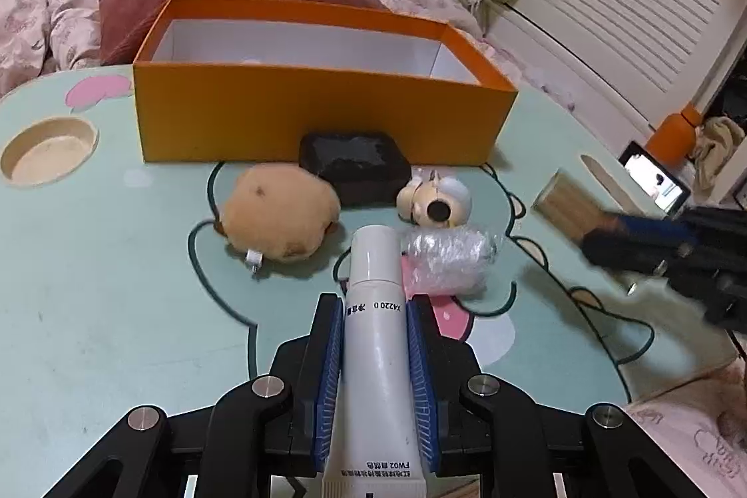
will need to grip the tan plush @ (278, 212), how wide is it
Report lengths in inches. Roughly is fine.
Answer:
Around 2 in, I'd say.
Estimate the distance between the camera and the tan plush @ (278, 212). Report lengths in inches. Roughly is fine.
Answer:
Approximately 7 in.
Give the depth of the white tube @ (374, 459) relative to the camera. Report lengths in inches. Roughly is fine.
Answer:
About 3 in from the camera.
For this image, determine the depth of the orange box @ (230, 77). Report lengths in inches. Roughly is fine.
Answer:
It's 8 in away.
